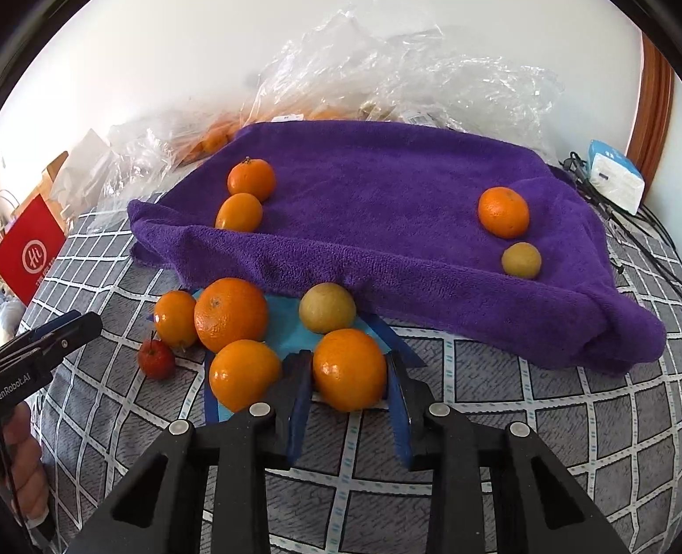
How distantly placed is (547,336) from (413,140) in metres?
0.228

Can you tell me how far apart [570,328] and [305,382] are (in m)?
0.124

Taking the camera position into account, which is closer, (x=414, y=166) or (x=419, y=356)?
(x=419, y=356)

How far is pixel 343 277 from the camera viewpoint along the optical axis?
0.426 feet

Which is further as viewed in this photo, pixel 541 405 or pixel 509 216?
pixel 509 216

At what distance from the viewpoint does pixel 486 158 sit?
229 millimetres

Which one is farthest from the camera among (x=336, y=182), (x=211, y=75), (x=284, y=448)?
(x=211, y=75)

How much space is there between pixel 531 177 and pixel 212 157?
313 mm

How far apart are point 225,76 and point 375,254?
472 millimetres

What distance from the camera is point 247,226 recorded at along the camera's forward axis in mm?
175

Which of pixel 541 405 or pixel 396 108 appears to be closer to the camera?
pixel 541 405

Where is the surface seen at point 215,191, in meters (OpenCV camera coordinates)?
(-0.118, -0.081, 0.228)

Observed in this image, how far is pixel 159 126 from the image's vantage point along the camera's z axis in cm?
29.4

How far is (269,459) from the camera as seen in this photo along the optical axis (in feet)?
0.202

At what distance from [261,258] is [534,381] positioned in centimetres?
15.7

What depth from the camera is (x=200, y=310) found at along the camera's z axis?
12.2 cm

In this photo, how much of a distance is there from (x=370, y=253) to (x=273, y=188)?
0.447ft

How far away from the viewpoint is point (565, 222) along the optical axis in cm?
14.1

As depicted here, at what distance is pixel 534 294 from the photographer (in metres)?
0.099

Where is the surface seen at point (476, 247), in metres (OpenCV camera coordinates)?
(0.089, -0.021, 0.163)

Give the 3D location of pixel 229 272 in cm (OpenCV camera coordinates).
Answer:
(-6.6, -0.3, 15.0)

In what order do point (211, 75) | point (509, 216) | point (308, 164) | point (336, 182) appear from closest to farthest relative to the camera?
point (509, 216) → point (336, 182) → point (308, 164) → point (211, 75)

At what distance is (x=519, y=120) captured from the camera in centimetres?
26.1
